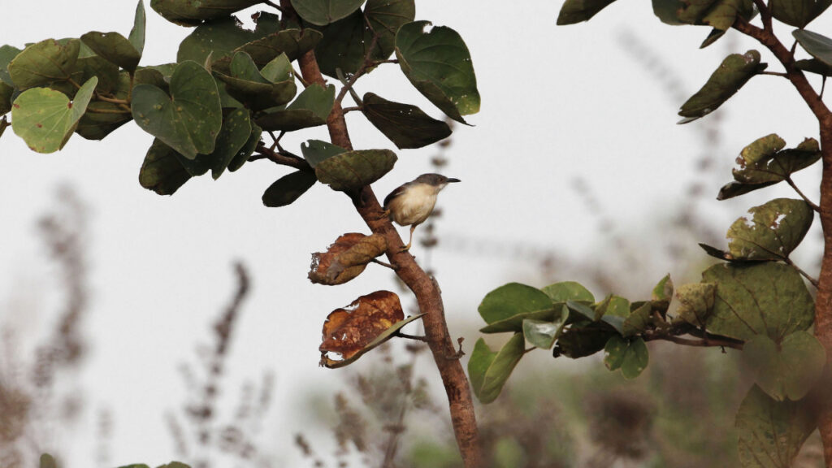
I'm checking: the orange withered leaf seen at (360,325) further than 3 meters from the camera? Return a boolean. False
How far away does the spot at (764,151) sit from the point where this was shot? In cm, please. Roughly 102.8 centimeters.
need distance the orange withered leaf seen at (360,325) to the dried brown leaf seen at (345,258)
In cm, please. Roughly 7.1 centimeters.
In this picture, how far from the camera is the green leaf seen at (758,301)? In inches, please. Roughly 40.6 inches.
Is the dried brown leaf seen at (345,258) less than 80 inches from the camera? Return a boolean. True
